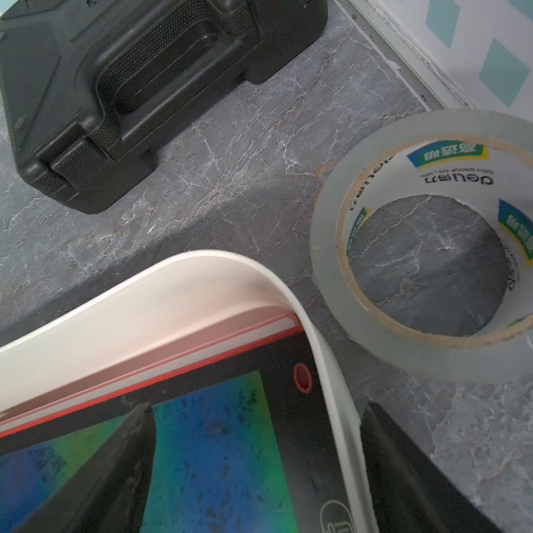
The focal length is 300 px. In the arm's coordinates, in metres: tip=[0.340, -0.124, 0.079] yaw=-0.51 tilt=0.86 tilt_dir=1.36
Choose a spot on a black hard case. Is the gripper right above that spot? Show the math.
Black hard case: pixel (110, 71)
Where the gripper would land: (295, 412)
Offset right in the picture: about -0.112 m
Offset up in the picture: about 0.196 m
Picture right, in the arm's axes = (cos(yaw), sin(yaw)) = (cos(-0.51), sin(-0.51)) = (0.873, -0.488)
Picture up, in the arm's axes = (-sin(yaw), cos(yaw)) = (0.488, 0.873)
Move = offset right * picture right + offset up * picture up = -0.112 * (0.873, -0.488) + 0.196 * (0.488, 0.873) = (-0.002, 0.226) m
Goal = tip + move = (0.340, -0.124) + (-0.002, 0.226) = (0.338, 0.102) m
Length of the move = sqrt((-0.002)^2 + 0.226^2) = 0.226 m
Lined up (within 0.02 m)? 0.226 >= 0.02, so no
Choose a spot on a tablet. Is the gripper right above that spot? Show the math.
Tablet: pixel (246, 461)
Where the gripper would land: (295, 412)
Offset right in the picture: about -0.025 m
Offset up in the picture: about -0.022 m
Picture right, in the arm's axes = (cos(yaw), sin(yaw)) = (cos(-0.51), sin(-0.51)) = (0.873, -0.488)
Picture up, in the arm's axes = (-sin(yaw), cos(yaw)) = (0.488, 0.873)
Move = offset right * picture right + offset up * picture up = -0.025 * (0.873, -0.488) + (-0.022) * (0.488, 0.873) = (-0.033, -0.007) m
Goal = tip + move = (0.340, -0.124) + (-0.033, -0.007) = (0.307, -0.131) m
Length of the move = sqrt((-0.033)^2 + (-0.007)^2) = 0.034 m
Lined up (within 0.02 m)? 0.034 >= 0.02, so no
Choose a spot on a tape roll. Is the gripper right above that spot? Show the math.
Tape roll: pixel (483, 158)
Where the gripper would land: (295, 412)
Offset right in the picture: about 0.089 m
Offset up in the picture: about 0.097 m
Picture right, in the arm's axes = (cos(yaw), sin(yaw)) = (cos(-0.51), sin(-0.51)) = (0.873, -0.488)
Picture up, in the arm's axes = (-sin(yaw), cos(yaw)) = (0.488, 0.873)
Move = offset right * picture right + offset up * picture up = 0.089 * (0.873, -0.488) + 0.097 * (0.488, 0.873) = (0.125, 0.041) m
Goal = tip + move = (0.340, -0.124) + (0.125, 0.041) = (0.465, -0.083) m
Length of the move = sqrt(0.125^2 + 0.041^2) = 0.132 m
Lined up (within 0.02 m)? 0.132 >= 0.02, so no
